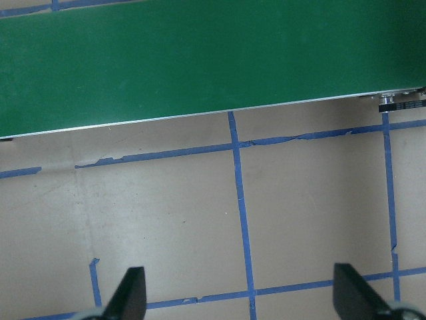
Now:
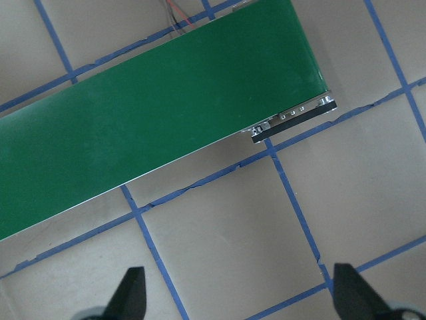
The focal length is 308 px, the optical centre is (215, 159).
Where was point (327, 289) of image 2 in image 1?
[391, 278]
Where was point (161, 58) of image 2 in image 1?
out of view
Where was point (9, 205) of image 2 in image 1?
[134, 90]
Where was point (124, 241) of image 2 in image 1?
[213, 170]
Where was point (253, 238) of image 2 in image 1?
[339, 207]
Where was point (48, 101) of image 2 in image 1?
out of view
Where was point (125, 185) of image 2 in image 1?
[234, 113]
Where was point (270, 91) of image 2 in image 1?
out of view
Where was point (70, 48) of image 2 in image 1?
out of view
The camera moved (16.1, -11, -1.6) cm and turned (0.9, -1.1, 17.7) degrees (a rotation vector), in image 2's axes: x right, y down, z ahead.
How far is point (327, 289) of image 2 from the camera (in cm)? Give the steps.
In image 1: (391, 278)
Lens distortion: small
Corrected for the turn = (391, 278) rotated by (-0.9, 1.1, -17.7) degrees = (429, 224)
Disparity in x = 429 - 327 = 102 px
Pixels from centre = 429 - 215 = 214 px
Depth = (focal length × move right - pixels from centre × move ahead) / disparity = (308 × 16.1 - 214 × (-1.6)) / 102 = (4958.8 - (-342.4)) / 102 = 5301.2 / 102 = 52.0 cm
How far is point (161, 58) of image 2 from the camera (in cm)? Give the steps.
In image 1: out of view, so can't triangulate
Depth ≈ 41.5 cm
